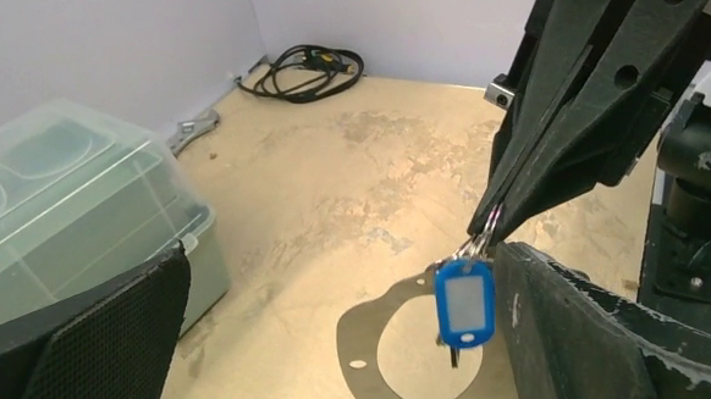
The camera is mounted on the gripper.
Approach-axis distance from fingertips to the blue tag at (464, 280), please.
0.6 in
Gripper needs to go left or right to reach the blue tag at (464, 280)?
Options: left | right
right
